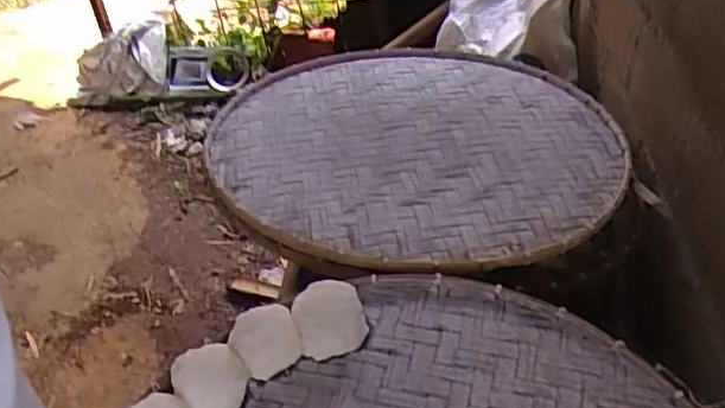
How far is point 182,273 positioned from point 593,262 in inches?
43.16

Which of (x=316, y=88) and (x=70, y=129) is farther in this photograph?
(x=70, y=129)

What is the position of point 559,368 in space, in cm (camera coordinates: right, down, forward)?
(22.7, 19.0, 77.0)

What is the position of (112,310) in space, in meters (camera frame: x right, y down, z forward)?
(-0.593, 0.252, 1.582)

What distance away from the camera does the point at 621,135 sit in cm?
116.6

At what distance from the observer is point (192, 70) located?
201.4cm

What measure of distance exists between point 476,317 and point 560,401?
138mm

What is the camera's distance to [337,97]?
3.931 feet

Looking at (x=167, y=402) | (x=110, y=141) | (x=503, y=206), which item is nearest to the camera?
(x=167, y=402)

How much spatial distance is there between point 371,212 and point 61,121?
1495mm

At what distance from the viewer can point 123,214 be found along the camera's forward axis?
183.5 cm

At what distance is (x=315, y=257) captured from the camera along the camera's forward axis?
2.916ft

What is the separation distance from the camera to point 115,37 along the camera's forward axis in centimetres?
204.1

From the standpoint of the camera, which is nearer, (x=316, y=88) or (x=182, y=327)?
(x=316, y=88)

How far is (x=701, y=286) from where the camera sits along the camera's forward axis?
0.966 meters

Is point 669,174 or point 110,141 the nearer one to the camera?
point 669,174

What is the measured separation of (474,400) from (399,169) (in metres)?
0.403

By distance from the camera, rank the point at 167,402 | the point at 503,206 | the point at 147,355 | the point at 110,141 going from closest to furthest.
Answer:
the point at 167,402 < the point at 503,206 < the point at 147,355 < the point at 110,141

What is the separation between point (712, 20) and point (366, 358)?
0.677m

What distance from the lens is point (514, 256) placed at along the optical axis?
35.67 inches

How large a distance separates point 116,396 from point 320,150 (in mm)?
808

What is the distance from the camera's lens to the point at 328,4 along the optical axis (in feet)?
6.393

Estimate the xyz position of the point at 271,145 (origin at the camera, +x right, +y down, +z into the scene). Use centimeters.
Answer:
(-15.0, -9.6, 109.7)
